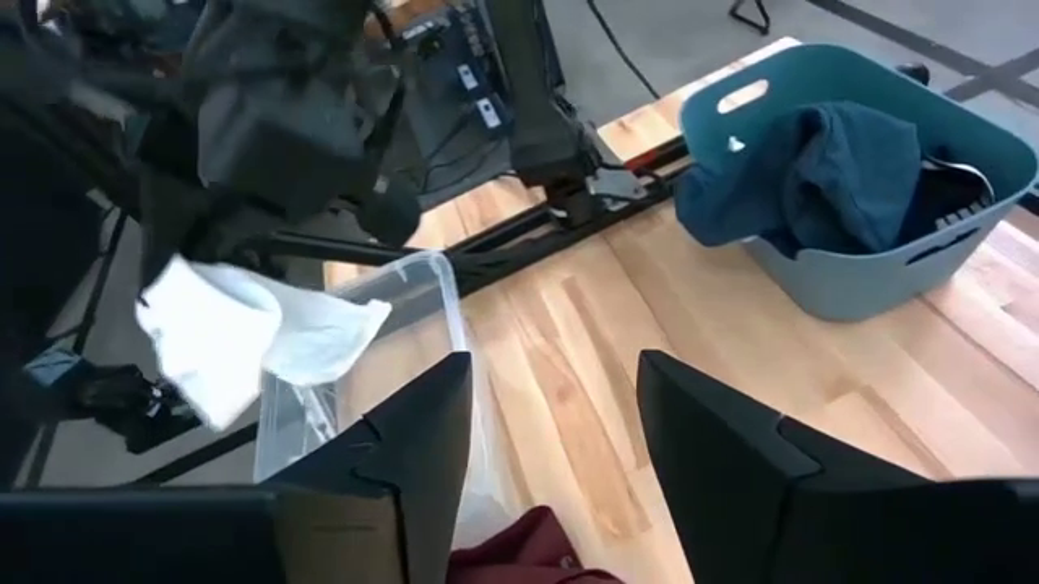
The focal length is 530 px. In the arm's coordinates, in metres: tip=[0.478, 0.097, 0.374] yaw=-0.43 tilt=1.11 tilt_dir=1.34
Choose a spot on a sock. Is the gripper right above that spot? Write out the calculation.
Sock: pixel (245, 331)
Spot straight below the gripper: below the image
Error right in the image ~ -0.182 m
Error up in the image ~ 0.100 m
Image right, in the arm's axes = (cos(yaw), sin(yaw)) = (cos(-0.43), sin(-0.43)) = (0.909, -0.417)
Image up, in the arm's axes = (-sin(yaw), cos(yaw)) = (0.417, 0.909)
Move = error right * image right + error up * image up = -0.182 * (0.909, -0.417) + 0.100 * (0.417, 0.909) = (-0.124, 0.167) m
New position = tip + move = (0.478, 0.097) + (-0.124, 0.167) = (0.354, 0.264) m
Distance to move = sqrt((-0.124)**2 + 0.167**2) = 0.208 m
Lined up (within 0.02 m)? 0.208 >= 0.02, so no
